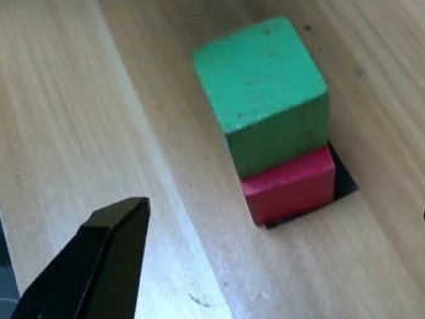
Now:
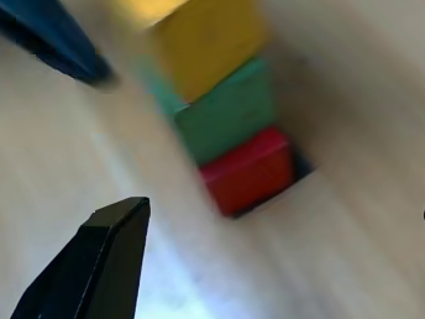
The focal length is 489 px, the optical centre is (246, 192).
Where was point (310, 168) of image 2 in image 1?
[352, 188]
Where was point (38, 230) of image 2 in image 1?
[73, 209]
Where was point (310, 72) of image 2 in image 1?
[365, 86]
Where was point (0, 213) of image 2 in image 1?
[38, 186]
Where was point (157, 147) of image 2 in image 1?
[200, 142]
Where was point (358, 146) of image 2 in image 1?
[405, 172]
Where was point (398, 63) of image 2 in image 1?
out of view
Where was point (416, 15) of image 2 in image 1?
out of view
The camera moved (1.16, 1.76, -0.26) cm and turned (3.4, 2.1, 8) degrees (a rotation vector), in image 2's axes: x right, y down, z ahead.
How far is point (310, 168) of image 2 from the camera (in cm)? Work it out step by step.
Same point in image 1: (352, 188)
Lens distortion: small
Corrected for the turn = (352, 188) rotated by (-3.4, -2.1, -8) degrees = (334, 203)
Shift in y = 203 - 168 = 35 px
Pixels from centre = 203 - 192 = 11 px
Depth = (focal length × move down - pixels from centre × move ahead) / shift = (489 × 1.76 - 11 × (-0.26)) / 35 = (860.64 - (-2.86)) / 35 = 863.5 / 35 = 24.7 cm
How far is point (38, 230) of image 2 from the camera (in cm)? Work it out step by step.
Same point in image 1: (73, 209)
Lens distortion: small
Corrected for the turn = (73, 209) rotated by (-3.4, -2.1, -8) degrees = (58, 264)
Shift in y = 264 - 230 = 34 px
Pixels from centre = 264 - 192 = 72 px
Depth = (focal length × move down - pixels from centre × move ahead) / shift = (489 × 1.76 - 72 × (-0.26)) / 34 = (860.64 - (-18.72)) / 34 = 879.36 / 34 = 25.9 cm
